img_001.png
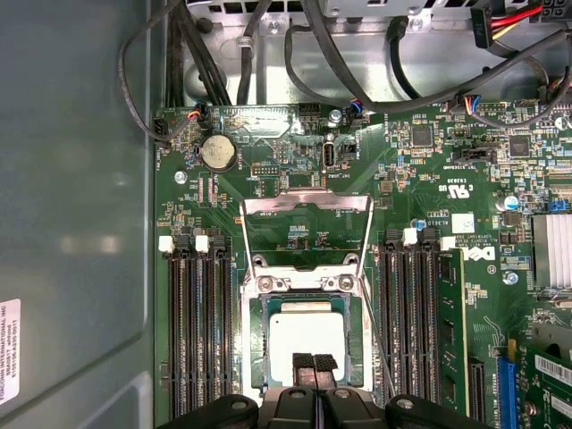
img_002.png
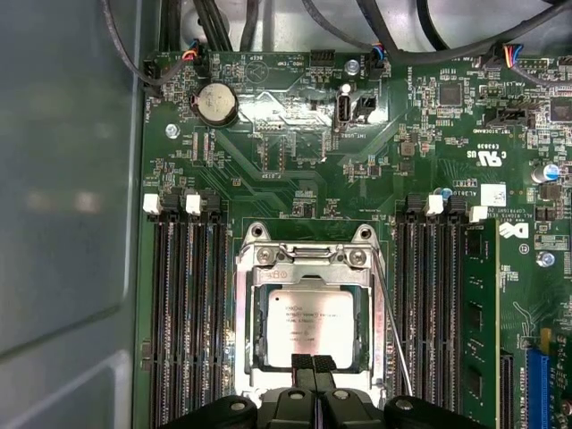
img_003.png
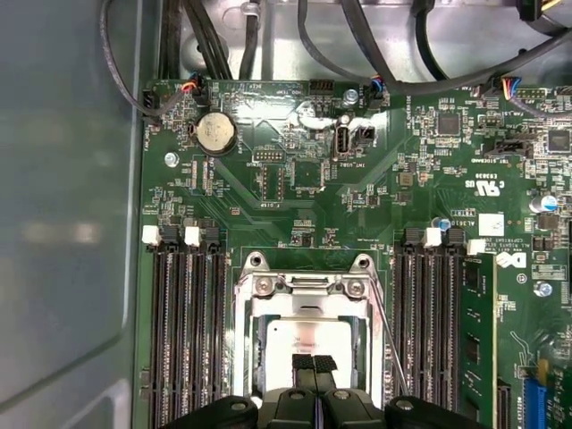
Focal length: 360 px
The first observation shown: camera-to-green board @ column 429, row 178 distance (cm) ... 21.1
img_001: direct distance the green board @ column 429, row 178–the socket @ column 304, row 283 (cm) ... 9.7
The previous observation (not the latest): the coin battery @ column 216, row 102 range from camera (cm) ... 18.1
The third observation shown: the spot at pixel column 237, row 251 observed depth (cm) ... 18.5
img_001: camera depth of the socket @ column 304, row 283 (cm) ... 20.3
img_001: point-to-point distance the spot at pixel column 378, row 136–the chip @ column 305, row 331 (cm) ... 12.2
